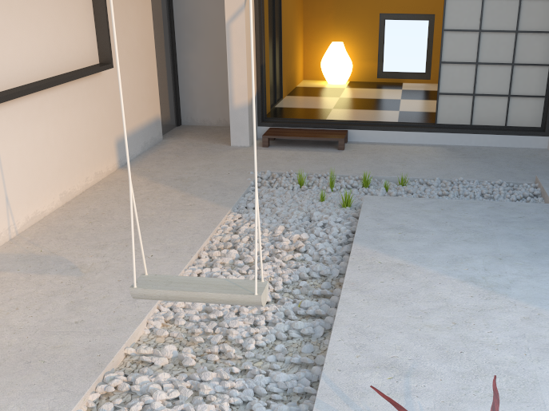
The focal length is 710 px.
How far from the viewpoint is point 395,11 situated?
28.5 ft

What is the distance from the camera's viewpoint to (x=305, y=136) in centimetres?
610

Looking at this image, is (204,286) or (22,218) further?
(22,218)

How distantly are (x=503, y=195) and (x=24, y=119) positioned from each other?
3.05 m

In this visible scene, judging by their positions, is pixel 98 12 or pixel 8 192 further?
pixel 98 12

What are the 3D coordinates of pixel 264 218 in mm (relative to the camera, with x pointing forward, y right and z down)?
(4362, -57, 81)

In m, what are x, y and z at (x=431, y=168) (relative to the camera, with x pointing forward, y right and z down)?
(5.46, 1.21, -0.28)

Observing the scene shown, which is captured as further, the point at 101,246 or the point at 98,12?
the point at 98,12

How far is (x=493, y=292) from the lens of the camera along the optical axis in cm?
313

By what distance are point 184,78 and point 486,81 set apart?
2.81 meters

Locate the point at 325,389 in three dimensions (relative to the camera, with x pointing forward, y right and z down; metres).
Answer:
(2.39, 0.18, 0.64)

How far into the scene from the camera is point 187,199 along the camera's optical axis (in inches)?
187

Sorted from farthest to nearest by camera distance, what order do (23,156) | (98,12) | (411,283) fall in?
(98,12) → (23,156) → (411,283)

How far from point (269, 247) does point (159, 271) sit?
0.65 metres

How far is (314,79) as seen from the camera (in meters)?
9.10

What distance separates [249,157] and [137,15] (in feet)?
4.59

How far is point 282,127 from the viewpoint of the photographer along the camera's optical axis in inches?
255

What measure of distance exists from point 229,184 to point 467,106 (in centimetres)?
241

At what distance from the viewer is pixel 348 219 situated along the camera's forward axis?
440cm

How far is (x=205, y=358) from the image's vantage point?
2833mm

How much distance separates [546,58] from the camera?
19.6 feet

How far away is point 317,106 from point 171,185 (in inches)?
105

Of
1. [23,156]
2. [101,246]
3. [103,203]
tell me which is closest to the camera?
[101,246]
